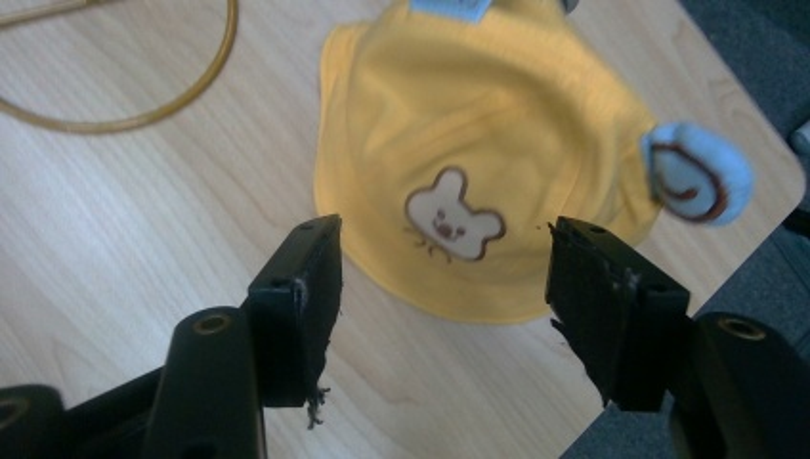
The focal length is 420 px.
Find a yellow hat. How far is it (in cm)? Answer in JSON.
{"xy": [484, 125], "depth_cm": 17.4}
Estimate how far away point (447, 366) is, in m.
0.259
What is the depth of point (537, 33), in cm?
14.6
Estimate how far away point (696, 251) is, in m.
0.302
